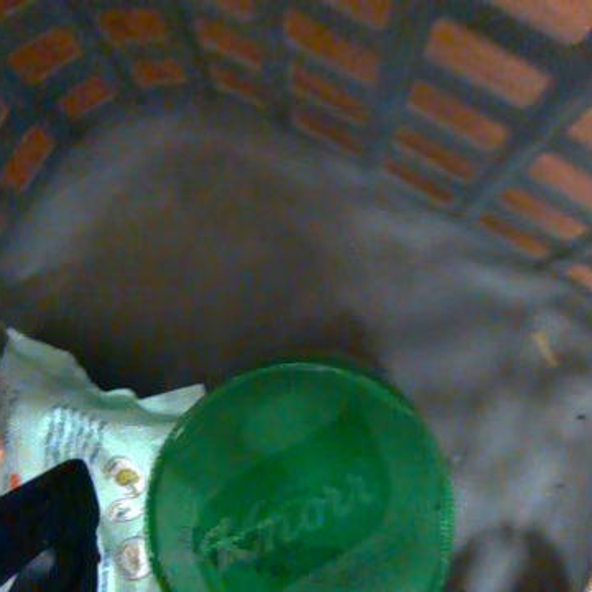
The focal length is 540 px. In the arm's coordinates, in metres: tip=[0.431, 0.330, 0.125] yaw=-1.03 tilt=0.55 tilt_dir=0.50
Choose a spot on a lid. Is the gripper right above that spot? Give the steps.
Lid: pixel (301, 499)
Going straight down, the gripper lands at: (355, 463)
Gap right in the picture ≈ -0.011 m
Gap up in the picture ≈ -0.007 m
Picture right, in the arm's axes = (cos(yaw), sin(yaw)) = (cos(-1.03), sin(-1.03)) = (0.515, -0.857)
Picture up, in the arm's axes = (-sin(yaw), cos(yaw)) = (0.857, 0.515)
Move = gap right × picture right + gap up × picture up = -0.011 × (0.515, -0.857) + (-0.007) × (0.857, 0.515) = (-0.012, 0.006) m
New position = tip + move = (0.431, 0.330) + (-0.012, 0.006) = (0.419, 0.336) m
Length of the move = √((-0.012)² + 0.006²) = 0.013 m
Lined up (within 0.02 m)? 0.013 < 0.02, so yes
